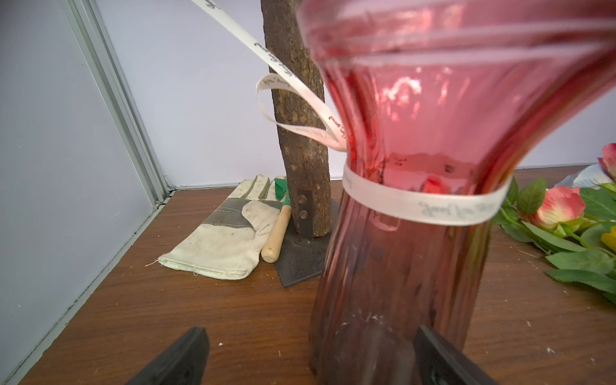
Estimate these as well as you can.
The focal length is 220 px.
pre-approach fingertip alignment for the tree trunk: left by 0.1 inches and up by 1.2 inches
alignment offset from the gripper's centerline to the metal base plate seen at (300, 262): left by 0.4 inches and down by 3.9 inches
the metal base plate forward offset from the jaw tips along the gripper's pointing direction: 6.3 inches
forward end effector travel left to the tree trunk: 7.0 inches
